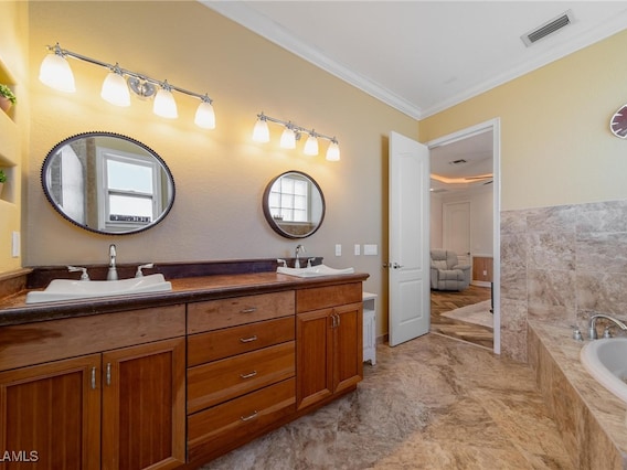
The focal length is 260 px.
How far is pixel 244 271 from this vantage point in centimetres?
195

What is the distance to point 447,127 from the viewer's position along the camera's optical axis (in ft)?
10.2

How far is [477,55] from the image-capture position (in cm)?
241

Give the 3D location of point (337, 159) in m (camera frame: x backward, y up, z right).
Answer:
(-2.45, 0.72, 0.23)

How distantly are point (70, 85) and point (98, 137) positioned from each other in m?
0.26

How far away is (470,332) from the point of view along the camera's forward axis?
3.15 m

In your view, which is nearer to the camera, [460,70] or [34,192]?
[34,192]

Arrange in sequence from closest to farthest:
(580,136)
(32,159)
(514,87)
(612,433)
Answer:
1. (612,433)
2. (32,159)
3. (580,136)
4. (514,87)

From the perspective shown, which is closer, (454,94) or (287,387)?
(287,387)

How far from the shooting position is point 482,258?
21.9ft

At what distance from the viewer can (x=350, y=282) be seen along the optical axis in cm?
187

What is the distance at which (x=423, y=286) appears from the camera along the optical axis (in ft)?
10.2

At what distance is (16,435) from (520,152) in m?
3.78

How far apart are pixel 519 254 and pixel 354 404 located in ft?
6.85

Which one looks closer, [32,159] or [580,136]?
[32,159]

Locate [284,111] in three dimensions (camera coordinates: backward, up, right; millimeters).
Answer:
(-2238, 1070, -251)

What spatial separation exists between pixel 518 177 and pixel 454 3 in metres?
1.63

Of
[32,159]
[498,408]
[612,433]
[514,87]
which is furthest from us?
[514,87]

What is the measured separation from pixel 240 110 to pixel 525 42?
101 inches

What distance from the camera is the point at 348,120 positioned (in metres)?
2.69

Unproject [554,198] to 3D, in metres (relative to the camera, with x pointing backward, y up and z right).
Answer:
(-2.28, 0.33, 2.17)

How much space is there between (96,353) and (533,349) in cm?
305

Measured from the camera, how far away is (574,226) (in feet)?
7.07
